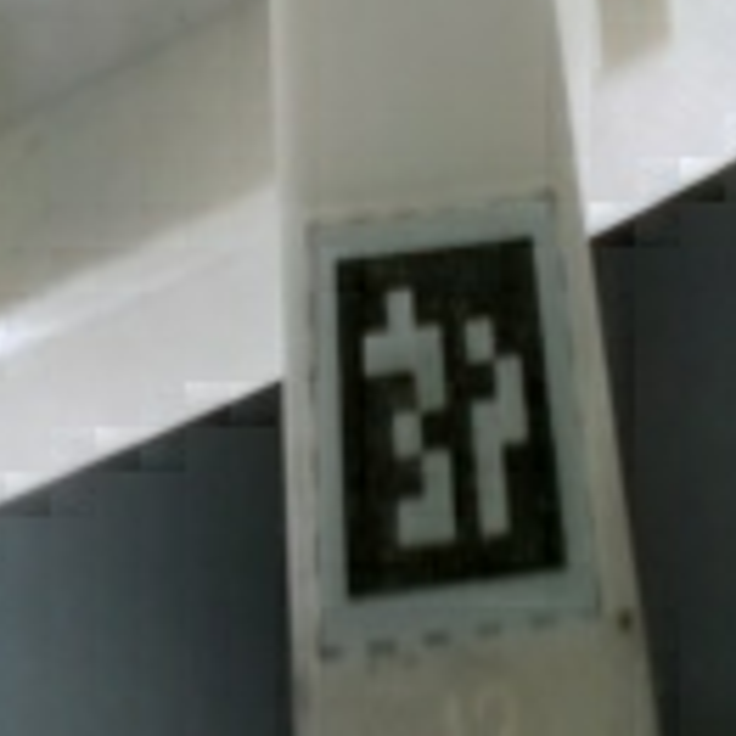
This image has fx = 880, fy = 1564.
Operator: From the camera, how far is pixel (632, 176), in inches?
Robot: 5.6 in
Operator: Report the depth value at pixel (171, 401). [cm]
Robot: 16.1 cm
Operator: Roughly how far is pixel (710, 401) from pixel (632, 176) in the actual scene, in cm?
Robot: 9.7 cm
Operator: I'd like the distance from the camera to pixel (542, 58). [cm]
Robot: 9.3 cm
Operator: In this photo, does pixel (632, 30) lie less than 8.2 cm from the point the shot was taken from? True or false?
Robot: false
